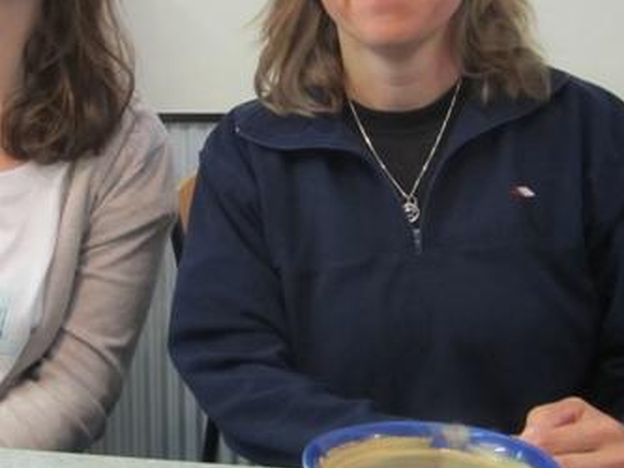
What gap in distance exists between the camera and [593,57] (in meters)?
2.53

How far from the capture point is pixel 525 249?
3.64 feet

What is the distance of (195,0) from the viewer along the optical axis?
8.42 ft

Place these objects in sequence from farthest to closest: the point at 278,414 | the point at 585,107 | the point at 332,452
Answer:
1. the point at 585,107
2. the point at 278,414
3. the point at 332,452

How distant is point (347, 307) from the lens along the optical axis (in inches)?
43.6

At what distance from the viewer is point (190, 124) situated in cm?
259

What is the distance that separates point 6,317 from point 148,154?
0.31m

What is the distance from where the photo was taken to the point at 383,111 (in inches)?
47.4

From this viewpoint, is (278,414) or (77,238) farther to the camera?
(77,238)

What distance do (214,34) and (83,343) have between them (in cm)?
146

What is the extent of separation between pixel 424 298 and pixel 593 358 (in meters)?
0.21

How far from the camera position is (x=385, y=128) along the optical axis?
120 cm

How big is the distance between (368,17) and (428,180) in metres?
0.19

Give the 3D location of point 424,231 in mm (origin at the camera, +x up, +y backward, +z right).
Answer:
(4, -1110, 117)

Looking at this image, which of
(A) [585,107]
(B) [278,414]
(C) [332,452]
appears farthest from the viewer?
(A) [585,107]

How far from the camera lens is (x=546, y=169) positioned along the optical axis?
1.14 metres

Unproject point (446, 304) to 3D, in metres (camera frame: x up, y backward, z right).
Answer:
(-0.07, -1.10, 0.14)

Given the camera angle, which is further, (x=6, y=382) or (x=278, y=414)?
(x=6, y=382)

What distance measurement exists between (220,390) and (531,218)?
1.23 feet

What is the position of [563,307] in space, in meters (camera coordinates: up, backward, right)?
(-0.08, -1.12, 0.26)

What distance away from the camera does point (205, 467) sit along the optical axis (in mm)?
885

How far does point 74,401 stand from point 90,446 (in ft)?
0.40

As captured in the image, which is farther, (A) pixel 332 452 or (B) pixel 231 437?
(B) pixel 231 437
